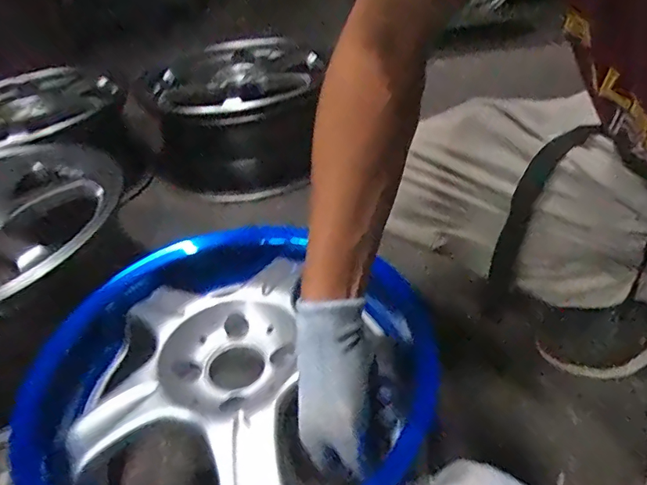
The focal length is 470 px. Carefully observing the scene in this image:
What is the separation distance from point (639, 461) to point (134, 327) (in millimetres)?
605

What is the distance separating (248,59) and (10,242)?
0.633 meters

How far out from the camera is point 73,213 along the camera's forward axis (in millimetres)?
684

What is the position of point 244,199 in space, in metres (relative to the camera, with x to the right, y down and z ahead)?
(-0.163, -0.088, 0.964)

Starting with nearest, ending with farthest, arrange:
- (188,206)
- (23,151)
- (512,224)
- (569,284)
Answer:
(512,224) → (569,284) → (23,151) → (188,206)

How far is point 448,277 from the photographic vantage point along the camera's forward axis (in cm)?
68.0

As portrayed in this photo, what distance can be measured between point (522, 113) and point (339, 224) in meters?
0.268

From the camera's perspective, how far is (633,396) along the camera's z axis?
57.3 cm

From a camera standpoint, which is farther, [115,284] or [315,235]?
[115,284]

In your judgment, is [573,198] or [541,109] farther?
[541,109]

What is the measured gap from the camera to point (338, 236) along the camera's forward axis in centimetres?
37.5

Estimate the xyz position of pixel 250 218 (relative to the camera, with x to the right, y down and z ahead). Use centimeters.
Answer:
(-15.4, -5.1, 99.2)

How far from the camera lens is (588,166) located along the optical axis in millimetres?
429

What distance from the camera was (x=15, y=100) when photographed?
99.0 cm

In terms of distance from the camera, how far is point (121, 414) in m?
0.429

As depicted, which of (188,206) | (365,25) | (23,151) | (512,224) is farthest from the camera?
(188,206)

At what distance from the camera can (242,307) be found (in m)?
0.531

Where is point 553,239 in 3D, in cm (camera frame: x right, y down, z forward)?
(24.4, -0.3, 49.7)

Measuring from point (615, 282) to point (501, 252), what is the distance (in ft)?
0.436

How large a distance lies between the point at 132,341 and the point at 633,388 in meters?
0.614

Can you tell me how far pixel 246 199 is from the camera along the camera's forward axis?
0.968 meters

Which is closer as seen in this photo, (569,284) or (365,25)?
(365,25)

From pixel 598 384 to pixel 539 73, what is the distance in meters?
0.422
